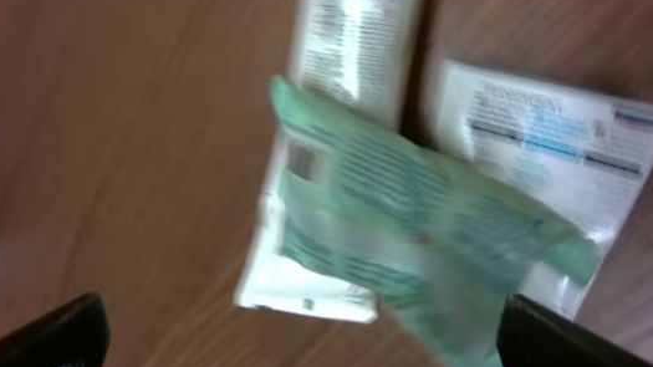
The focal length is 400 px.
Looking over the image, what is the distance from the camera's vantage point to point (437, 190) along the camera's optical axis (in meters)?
0.159

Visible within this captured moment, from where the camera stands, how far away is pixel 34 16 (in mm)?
304

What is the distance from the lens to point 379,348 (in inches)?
9.23

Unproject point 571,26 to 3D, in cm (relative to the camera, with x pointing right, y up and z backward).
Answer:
(10.2, 6.6, -17.2)

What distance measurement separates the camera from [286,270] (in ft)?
0.697

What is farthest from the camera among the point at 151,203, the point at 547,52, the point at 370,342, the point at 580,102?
the point at 151,203

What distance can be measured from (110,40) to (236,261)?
18.3 centimetres

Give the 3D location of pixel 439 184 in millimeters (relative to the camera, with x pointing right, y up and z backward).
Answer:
(43, 0, -159)

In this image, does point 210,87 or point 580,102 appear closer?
point 580,102

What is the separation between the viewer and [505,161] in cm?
16.1

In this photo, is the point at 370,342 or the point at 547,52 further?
the point at 370,342

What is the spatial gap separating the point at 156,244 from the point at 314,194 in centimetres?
17.6

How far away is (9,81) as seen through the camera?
0.330m

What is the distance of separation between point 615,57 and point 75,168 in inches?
14.00

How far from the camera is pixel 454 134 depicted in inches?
6.73

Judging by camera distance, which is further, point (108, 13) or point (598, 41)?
point (108, 13)

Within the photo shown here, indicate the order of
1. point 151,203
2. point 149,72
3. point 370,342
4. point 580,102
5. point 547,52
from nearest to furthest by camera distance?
1. point 580,102
2. point 547,52
3. point 370,342
4. point 149,72
5. point 151,203

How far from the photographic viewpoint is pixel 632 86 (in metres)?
0.168

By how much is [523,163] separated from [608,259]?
0.218ft

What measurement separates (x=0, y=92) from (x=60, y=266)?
0.165m

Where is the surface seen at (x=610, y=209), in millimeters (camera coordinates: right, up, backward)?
(103, -9, -152)

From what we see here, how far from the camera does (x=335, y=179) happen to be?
0.166 meters

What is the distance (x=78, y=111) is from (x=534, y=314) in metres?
0.330
